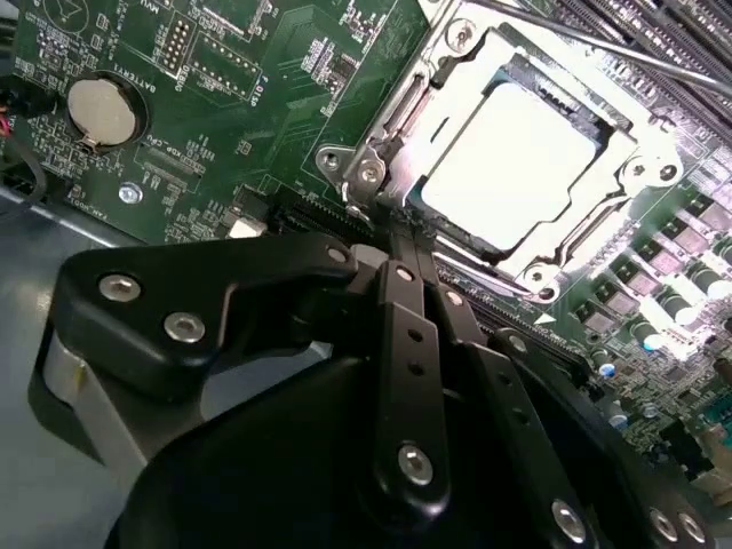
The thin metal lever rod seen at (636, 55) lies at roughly 0.127 meters from the camera.
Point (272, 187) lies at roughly 0.152 meters from the camera.
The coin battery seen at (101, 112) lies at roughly 0.135 meters from the camera.
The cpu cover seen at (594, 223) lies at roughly 0.151 meters from the camera.
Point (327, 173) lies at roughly 0.147 meters from the camera.
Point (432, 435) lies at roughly 0.069 meters from the camera.
